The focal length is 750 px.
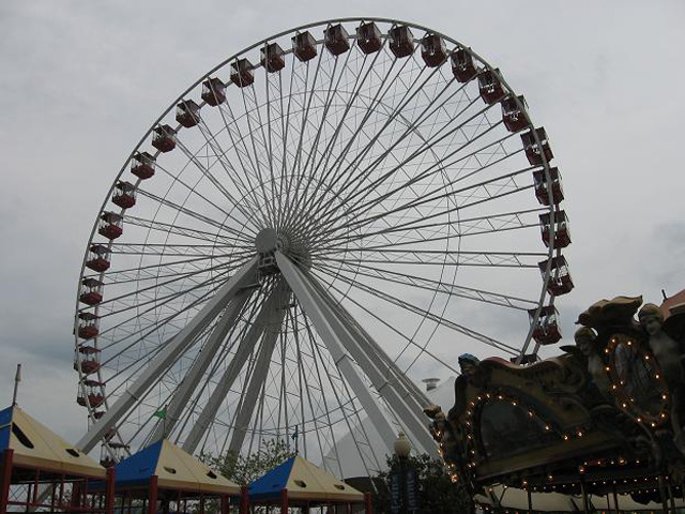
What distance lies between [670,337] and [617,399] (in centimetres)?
135

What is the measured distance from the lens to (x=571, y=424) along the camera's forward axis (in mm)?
10500

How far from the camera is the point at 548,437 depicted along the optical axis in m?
11.2

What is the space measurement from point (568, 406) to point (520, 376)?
860mm

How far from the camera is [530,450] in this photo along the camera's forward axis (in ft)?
38.4

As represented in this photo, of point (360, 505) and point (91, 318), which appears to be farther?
point (91, 318)

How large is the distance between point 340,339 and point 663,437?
11392 mm

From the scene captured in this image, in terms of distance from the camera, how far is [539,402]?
10.8m

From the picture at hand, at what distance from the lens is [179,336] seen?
22516 millimetres

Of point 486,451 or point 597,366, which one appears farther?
point 486,451

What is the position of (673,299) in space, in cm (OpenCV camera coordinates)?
(463, 59, 1044)

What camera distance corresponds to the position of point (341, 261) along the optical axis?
21875mm

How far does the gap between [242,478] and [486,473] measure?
14722 mm

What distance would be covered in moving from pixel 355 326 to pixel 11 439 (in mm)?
11048

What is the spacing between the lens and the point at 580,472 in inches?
501

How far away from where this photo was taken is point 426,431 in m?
18.1

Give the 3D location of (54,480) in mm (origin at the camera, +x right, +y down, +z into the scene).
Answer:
(-4723, 3654, 12227)

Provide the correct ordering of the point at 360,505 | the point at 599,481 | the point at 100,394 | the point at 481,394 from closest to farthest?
the point at 481,394 → the point at 599,481 → the point at 360,505 → the point at 100,394

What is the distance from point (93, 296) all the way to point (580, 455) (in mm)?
19529

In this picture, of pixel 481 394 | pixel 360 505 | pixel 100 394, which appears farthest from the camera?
pixel 100 394

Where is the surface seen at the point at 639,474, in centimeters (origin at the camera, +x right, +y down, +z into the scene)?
(561, 412, 1411)

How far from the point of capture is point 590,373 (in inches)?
385

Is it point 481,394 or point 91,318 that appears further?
point 91,318
